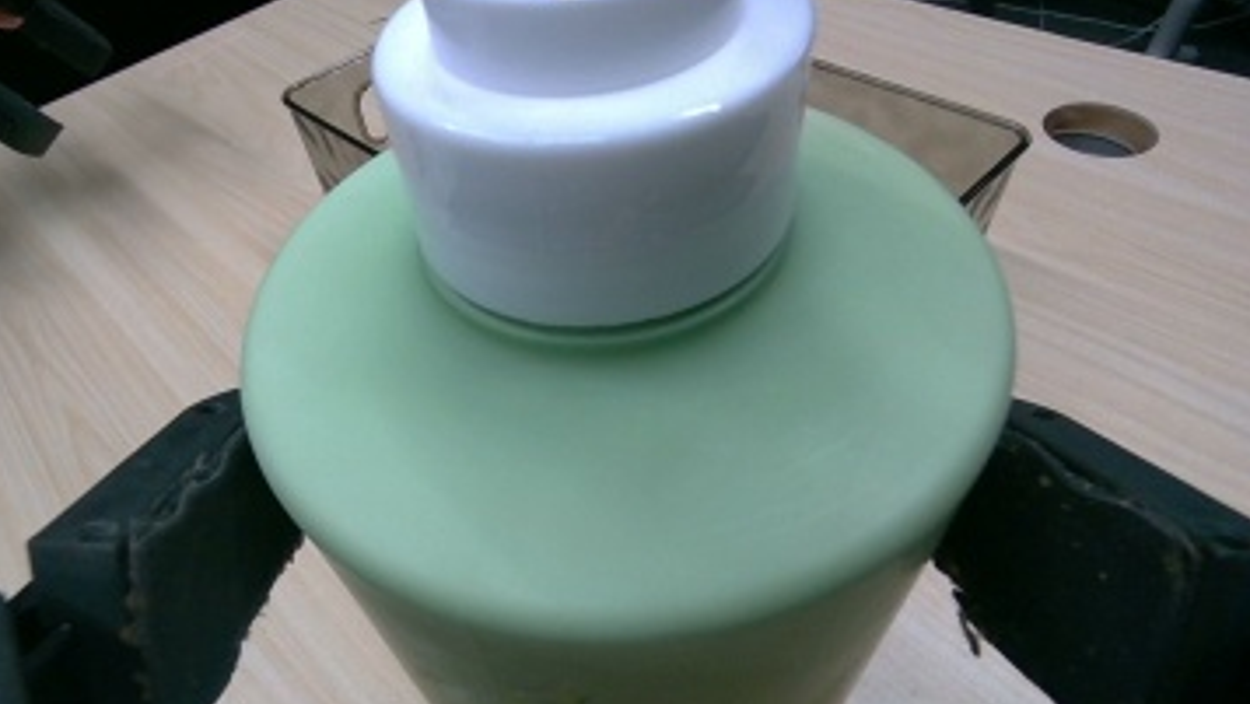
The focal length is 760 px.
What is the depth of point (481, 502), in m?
0.060
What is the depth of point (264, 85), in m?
0.513
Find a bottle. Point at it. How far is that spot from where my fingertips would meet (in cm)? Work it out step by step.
Where the fingertips would meet: pixel (601, 418), depth ≈ 11.2 cm
Bottle: pixel (628, 344), depth ≈ 6.5 cm
Ahead = object depth - fingertip depth = 6.5 - 11.2 = -4.7 cm
Right of the fingertips ≈ -0.1 cm
Down from the fingertips ≈ -0.9 cm
Straight-line distance = sqrt(ahead^2 + right^2 + down^2) = sqrt((-4.7)^2 + (-0.1)^2 + (-0.9)^2) = 4.8 cm
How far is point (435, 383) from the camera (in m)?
0.066
